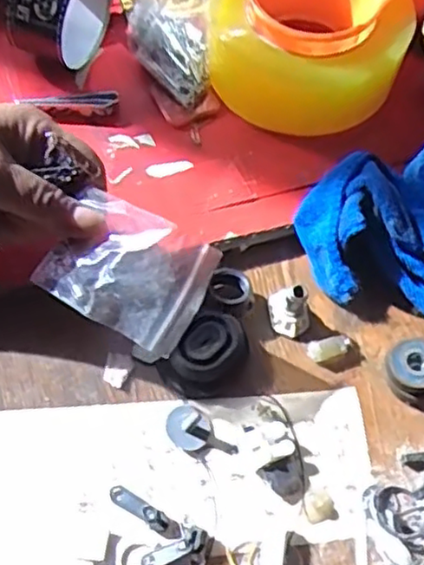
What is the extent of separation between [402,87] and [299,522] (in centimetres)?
28.7

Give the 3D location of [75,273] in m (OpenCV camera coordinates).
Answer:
(-0.066, -0.004, 0.324)

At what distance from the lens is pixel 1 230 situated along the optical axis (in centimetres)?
33.4

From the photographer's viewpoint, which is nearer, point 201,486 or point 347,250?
point 201,486

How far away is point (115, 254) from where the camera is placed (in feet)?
1.056

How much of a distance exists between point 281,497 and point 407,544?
0.064m

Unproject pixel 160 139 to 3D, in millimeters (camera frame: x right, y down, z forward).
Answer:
(-32, -89, 431)

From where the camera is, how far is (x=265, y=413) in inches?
14.23

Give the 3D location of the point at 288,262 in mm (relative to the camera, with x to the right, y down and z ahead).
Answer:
(45, -12, 410)

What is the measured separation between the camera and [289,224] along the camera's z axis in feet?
1.330

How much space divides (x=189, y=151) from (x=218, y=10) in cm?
9.0

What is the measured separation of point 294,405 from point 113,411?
9.8cm

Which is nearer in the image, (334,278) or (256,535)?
(256,535)

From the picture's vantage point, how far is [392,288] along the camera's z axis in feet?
1.284

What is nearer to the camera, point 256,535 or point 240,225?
point 256,535

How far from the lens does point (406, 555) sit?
33.0 centimetres

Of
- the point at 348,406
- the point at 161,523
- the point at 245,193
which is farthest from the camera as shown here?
the point at 245,193

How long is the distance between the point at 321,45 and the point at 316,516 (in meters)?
0.260

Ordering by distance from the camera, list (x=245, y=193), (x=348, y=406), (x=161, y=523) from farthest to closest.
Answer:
(x=245, y=193), (x=348, y=406), (x=161, y=523)

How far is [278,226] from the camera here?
0.404m

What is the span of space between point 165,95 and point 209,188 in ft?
0.243

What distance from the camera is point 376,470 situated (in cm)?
35.4

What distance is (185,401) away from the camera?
358mm
